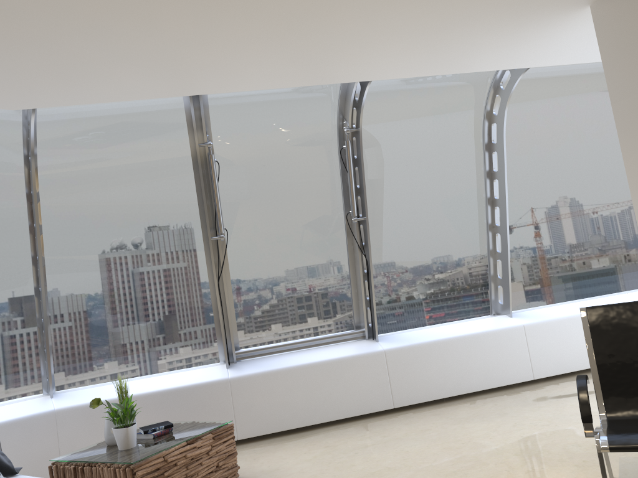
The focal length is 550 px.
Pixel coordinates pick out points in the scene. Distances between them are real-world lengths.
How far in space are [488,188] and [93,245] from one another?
4.11 meters

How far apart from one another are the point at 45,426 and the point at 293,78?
3661 mm

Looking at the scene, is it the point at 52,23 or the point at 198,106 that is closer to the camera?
the point at 52,23

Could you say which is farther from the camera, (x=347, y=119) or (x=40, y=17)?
(x=347, y=119)

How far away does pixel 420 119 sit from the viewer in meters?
5.71

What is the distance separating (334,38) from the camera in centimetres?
362

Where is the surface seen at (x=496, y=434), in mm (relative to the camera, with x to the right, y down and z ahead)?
(1367, 1507, 4262)

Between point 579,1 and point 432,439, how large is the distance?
334 centimetres

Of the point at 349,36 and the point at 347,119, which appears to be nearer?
the point at 349,36

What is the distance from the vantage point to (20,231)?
16.6 ft

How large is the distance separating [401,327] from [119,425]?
3215mm

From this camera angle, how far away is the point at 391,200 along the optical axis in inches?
230

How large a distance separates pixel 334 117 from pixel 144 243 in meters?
2.23

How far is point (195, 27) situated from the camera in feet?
10.5

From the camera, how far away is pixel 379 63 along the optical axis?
13.5 ft

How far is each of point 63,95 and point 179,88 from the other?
789mm

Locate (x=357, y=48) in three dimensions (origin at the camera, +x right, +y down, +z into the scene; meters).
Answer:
(0.27, -1.32, 3.82)

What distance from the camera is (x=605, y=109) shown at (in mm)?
6182

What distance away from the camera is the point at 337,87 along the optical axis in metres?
5.22

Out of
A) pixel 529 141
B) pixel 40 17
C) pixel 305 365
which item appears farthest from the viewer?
pixel 529 141

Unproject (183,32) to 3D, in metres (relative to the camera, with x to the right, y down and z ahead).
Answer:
(-0.79, -1.21, 3.23)

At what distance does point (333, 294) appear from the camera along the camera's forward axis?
231 inches

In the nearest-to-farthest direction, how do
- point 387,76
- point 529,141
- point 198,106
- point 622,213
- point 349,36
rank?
point 349,36 < point 387,76 < point 198,106 < point 529,141 < point 622,213
